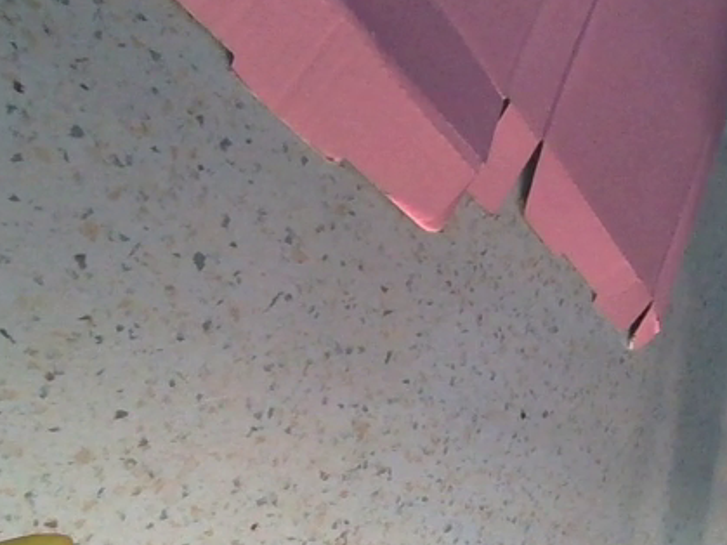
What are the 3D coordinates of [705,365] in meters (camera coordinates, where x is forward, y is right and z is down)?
(0.414, 0.218, 0.059)

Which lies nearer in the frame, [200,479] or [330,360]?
[200,479]

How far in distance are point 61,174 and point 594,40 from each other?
0.22 m

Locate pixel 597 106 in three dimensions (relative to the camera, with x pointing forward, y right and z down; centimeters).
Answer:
(28.9, 10.0, -7.1)

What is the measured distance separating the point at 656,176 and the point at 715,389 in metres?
0.18

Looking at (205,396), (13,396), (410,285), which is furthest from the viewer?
(410,285)

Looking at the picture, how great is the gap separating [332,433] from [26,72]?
120 mm

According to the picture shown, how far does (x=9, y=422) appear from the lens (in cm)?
13.9

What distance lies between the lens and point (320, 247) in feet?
0.63

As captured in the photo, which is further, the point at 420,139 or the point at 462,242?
the point at 462,242

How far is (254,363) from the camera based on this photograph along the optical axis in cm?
17.8

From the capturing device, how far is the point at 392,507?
22.0 centimetres

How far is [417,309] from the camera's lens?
0.723ft

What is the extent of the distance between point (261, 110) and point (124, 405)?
0.258 feet

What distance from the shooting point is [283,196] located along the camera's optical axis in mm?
181

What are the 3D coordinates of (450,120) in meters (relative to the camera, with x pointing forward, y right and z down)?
(0.216, 0.028, -0.048)

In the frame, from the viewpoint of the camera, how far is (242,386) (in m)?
0.18

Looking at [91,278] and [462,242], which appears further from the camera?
[462,242]

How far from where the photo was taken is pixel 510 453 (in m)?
0.27

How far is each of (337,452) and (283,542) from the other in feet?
0.10

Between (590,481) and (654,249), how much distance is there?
0.12m

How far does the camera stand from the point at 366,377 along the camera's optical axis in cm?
20.7

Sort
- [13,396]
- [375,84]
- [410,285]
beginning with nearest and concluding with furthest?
[13,396]
[375,84]
[410,285]
